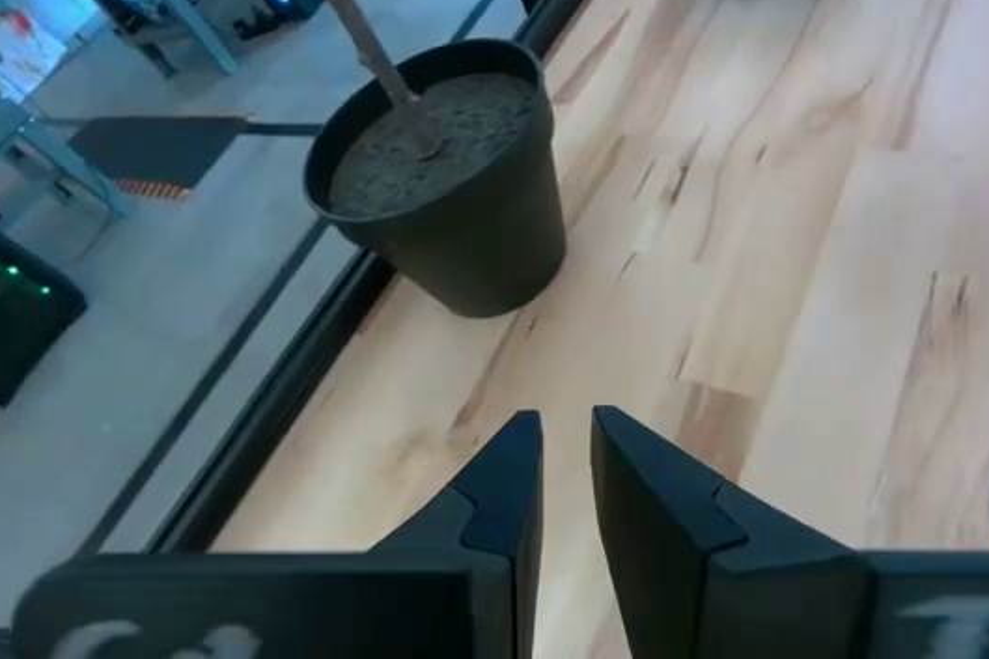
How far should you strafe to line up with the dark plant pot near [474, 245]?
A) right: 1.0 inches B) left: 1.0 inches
B)

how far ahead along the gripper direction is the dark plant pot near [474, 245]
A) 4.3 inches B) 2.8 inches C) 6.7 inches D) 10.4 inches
C)

